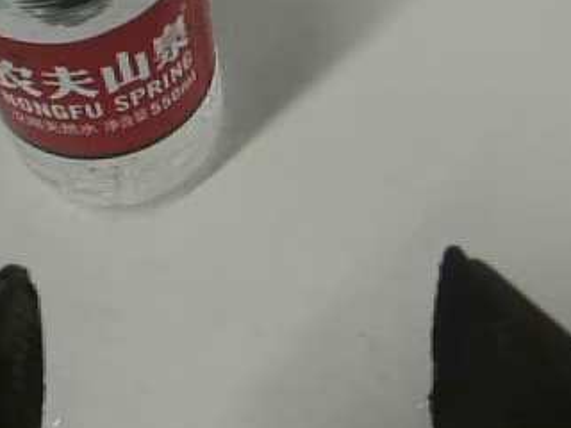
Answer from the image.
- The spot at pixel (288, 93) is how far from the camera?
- 27.8 centimeters
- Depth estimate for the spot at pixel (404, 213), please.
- 25.7 centimeters
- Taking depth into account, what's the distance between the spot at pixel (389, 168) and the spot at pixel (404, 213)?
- 1.5 centimeters
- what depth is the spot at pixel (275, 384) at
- 23.6 centimeters
